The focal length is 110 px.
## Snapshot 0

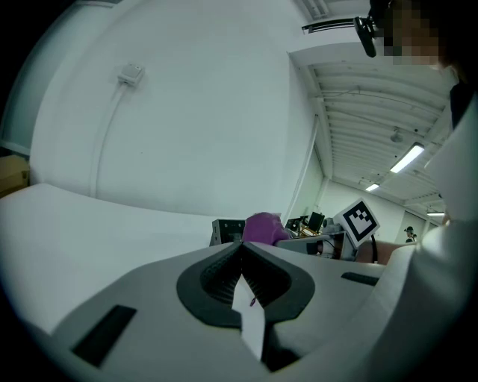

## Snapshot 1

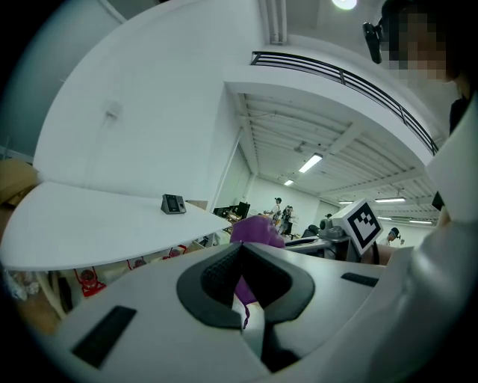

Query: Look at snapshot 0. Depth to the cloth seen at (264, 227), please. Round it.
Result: 8 inches
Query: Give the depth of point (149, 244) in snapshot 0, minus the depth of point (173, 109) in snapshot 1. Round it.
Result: -22 inches
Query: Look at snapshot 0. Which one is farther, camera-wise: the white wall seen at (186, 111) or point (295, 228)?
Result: Point (295, 228)
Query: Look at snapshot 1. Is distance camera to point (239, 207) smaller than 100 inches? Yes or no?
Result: No
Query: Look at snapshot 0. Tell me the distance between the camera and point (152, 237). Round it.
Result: 10 inches
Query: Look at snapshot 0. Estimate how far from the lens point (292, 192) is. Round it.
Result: 64 inches
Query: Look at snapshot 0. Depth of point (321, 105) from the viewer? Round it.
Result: 51 inches
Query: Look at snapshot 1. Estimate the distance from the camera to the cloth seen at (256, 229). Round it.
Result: 7 inches
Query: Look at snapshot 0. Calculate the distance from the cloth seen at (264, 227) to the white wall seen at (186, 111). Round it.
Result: 23 inches
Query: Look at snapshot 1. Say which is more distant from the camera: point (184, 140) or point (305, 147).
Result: Point (305, 147)
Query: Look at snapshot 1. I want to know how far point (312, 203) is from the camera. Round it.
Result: 176 inches
